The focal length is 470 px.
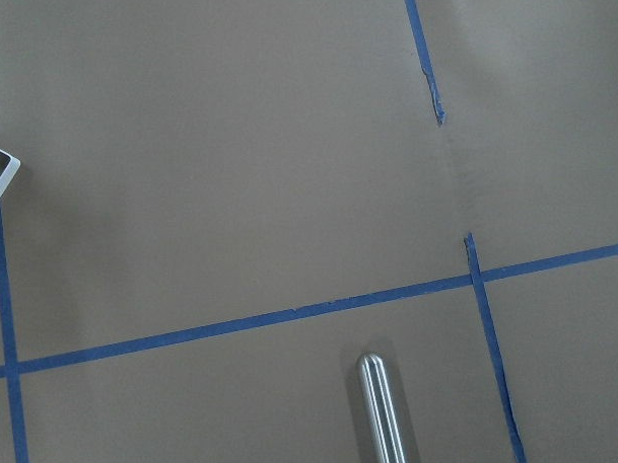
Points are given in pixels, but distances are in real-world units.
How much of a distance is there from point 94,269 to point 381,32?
0.340 m

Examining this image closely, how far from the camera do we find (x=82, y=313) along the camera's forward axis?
0.392 metres

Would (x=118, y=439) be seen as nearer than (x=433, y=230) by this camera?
Yes

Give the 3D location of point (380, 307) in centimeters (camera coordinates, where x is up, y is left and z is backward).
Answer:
(-6.7, -6.2, -41.4)

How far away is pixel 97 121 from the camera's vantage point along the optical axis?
1.370ft

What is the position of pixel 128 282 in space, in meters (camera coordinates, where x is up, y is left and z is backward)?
(-0.043, 0.153, -0.399)

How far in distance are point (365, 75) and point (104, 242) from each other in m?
0.281

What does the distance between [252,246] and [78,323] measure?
0.514ft

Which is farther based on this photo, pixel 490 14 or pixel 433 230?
pixel 490 14

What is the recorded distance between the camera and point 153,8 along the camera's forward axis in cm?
43.8

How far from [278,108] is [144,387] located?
10.57 inches

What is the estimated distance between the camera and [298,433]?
393 mm

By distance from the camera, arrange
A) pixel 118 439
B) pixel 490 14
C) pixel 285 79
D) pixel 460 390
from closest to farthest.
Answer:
1. pixel 118 439
2. pixel 460 390
3. pixel 285 79
4. pixel 490 14

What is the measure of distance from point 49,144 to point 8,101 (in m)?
0.054

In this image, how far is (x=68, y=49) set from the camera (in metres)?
0.425

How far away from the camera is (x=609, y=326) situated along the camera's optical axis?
0.430 metres

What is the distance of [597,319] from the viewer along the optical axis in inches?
16.92

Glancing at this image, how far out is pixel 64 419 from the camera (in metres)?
0.379

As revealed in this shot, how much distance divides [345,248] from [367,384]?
116 mm

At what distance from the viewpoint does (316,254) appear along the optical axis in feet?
1.367

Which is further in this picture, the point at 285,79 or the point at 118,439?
the point at 285,79

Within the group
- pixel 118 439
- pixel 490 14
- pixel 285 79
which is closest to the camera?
pixel 118 439

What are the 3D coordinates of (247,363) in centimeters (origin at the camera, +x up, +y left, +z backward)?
(-11.1, 5.2, -39.8)
